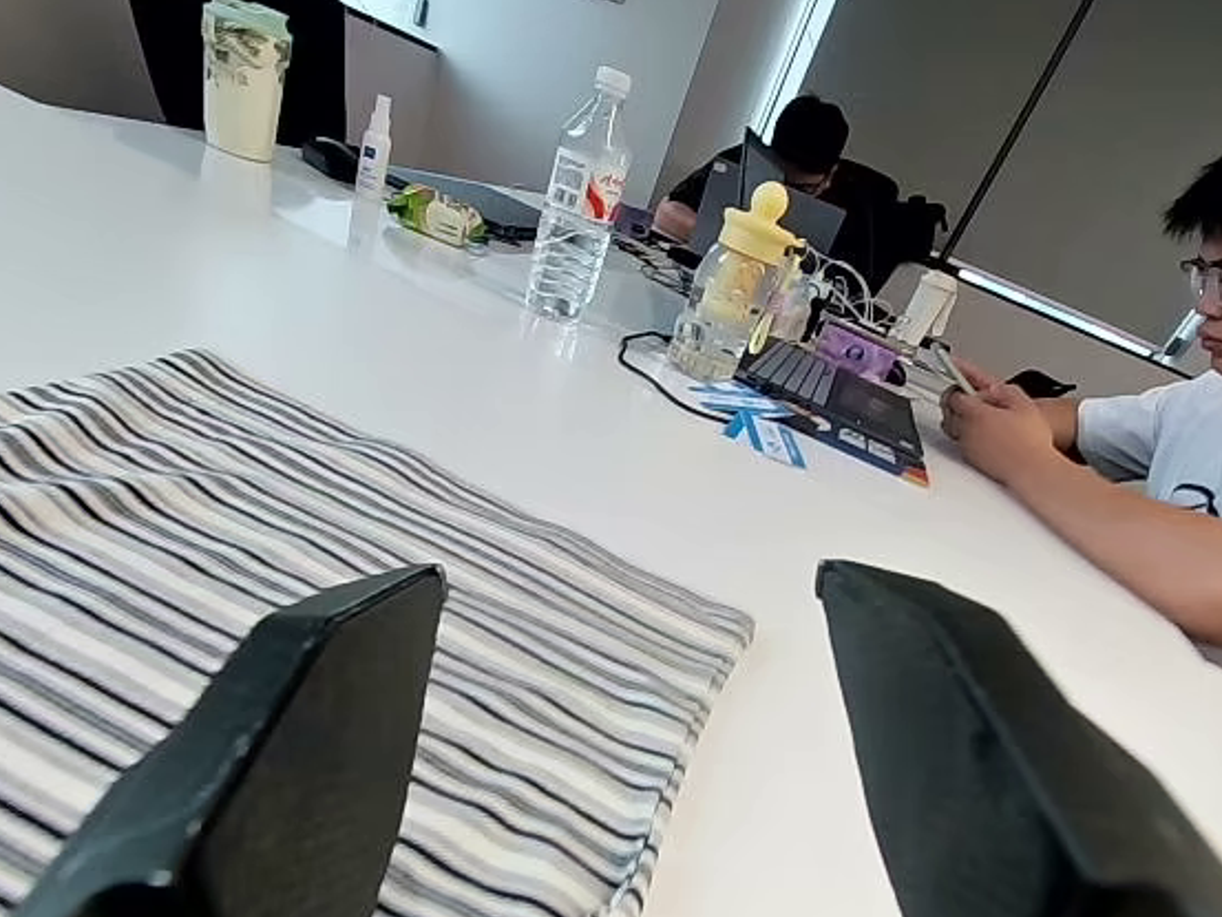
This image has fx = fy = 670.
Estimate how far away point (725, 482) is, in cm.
49.7
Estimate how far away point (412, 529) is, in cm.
30.7
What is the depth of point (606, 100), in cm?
62.1
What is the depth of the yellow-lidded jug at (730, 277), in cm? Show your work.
Physical size: about 7.7 cm
Edges: (703, 263), (770, 298)
Apparent size = sqrt((770 - 703)^2 + (298 - 263)^2) = 76 px
Distance = focal length * physical size / apparent size = 670 * 7.7 / 76 = 67.9 cm
